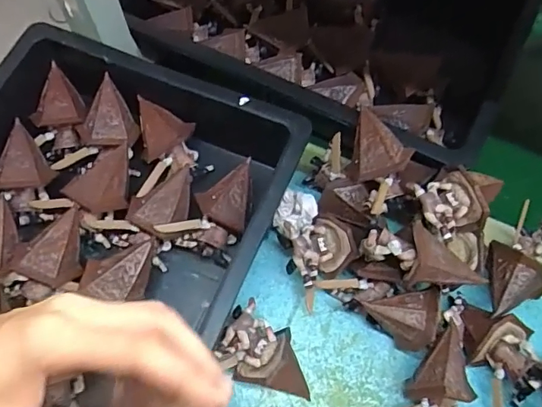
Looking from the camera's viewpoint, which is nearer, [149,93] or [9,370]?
[9,370]

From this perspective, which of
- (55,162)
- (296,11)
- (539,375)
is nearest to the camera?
(539,375)

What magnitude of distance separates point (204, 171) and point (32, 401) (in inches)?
13.35

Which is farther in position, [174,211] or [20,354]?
[174,211]

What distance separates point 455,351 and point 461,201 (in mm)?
134

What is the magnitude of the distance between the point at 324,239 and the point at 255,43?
0.886 feet

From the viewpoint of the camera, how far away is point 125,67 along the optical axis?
49.0 cm

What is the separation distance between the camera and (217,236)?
477 millimetres

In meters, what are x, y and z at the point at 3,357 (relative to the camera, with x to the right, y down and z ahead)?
(-0.115, 0.066, 0.208)

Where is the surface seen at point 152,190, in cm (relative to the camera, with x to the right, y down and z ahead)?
(-11.9, -1.3, 48.4)

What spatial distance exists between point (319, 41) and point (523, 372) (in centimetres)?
42.2

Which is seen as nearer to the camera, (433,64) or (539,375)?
(539,375)

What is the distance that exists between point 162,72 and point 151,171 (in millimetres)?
101

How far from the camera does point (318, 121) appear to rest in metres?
0.503

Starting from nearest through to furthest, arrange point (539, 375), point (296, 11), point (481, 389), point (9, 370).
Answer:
point (9, 370)
point (539, 375)
point (481, 389)
point (296, 11)

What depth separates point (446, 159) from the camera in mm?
475

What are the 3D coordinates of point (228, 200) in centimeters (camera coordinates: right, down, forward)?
(-4.1, -0.3, 46.6)

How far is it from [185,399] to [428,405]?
0.294 meters

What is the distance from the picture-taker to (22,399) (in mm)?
211

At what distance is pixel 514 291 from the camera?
0.446 metres

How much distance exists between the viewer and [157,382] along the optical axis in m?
0.210

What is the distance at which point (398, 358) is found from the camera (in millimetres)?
474

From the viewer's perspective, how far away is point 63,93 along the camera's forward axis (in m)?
0.518
